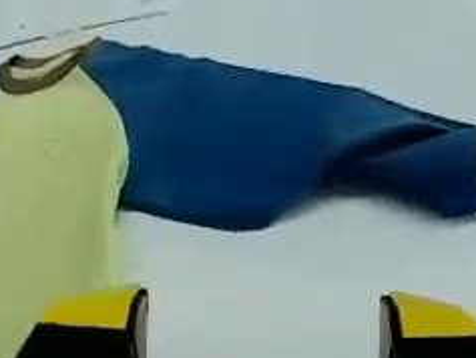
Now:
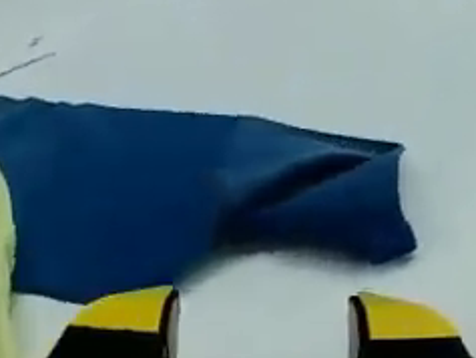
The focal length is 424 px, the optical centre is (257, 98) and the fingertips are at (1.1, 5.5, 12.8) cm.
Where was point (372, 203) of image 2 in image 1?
[454, 168]
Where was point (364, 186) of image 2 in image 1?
[448, 153]
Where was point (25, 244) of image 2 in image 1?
[136, 168]
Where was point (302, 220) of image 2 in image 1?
[392, 173]
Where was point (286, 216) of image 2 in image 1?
[380, 168]
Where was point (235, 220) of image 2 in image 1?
[337, 168]
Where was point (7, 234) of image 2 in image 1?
[120, 158]
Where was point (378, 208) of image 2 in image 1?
[459, 172]
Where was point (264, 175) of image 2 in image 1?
[363, 135]
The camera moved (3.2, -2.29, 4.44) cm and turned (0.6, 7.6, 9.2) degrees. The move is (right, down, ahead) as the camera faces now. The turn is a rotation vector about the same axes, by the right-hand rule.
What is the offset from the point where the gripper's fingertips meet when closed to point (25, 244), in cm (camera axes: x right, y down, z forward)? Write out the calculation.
Same point in image 1: (136, 168)
Lens distortion: too large to triangulate
Depth ≈ 22.2 cm
Right of the camera ≈ -14.3 cm
Down from the camera ≈ 9.0 cm
From the fingertips = (right, down, depth) - fingertips = (-14.3, 9.0, 22.2) - (1.1, 5.5, 12.8) = (-15.4, 3.5, 9.4) cm
Between the fingers? no
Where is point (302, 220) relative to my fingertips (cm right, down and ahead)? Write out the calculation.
Same point in image 1: (392, 173)
Lens distortion: small
With the camera's turn undone = (392, 173) rotated by (-0.6, -7.6, -9.2) degrees = (343, 158)
Shift in y = 158 - 220 = -62 px
Pixels from centre = 158 - 98 = 60 px
Depth = (focal length · move down - pixels from centre · move ahead) / shift = (424 · (-2.29) - 60 · 4.44) / (-62) = (-970.96 - 266.4) / (-62) = -1237.36 / (-62) = 20.0 cm
Right of the camera ≈ 2.2 cm
Down from the camera ≈ 6.0 cm
From the fingertips = (right, down, depth) - fingertips = (2.2, 6.0, 20.0) - (1.1, 5.5, 12.8) = (1.1, 0.5, 7.2) cm
Between the fingers? no
